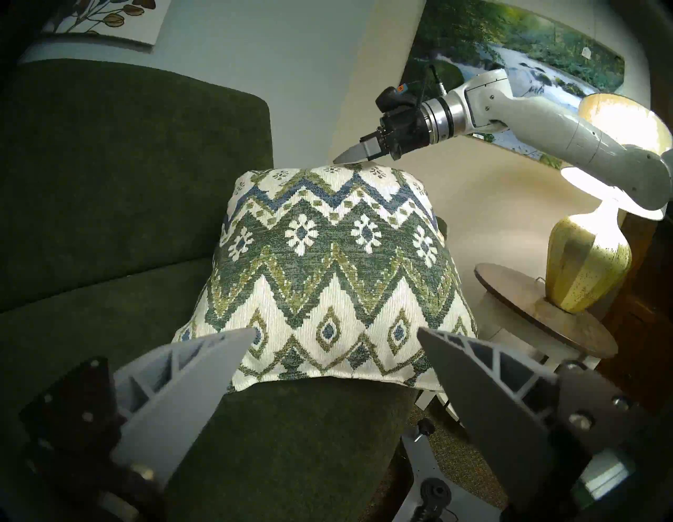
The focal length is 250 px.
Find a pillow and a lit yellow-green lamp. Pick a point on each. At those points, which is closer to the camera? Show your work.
Pillow: pixel (327, 273), depth: about 29.7 cm
Lit yellow-green lamp: pixel (586, 270), depth: about 70.3 cm
Comparison: 29.7 < 70.3
Closer: pillow
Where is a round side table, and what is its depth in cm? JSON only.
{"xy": [546, 317], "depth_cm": 70.3}
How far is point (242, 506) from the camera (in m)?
0.20
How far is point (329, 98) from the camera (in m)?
1.47
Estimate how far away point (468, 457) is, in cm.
89.8
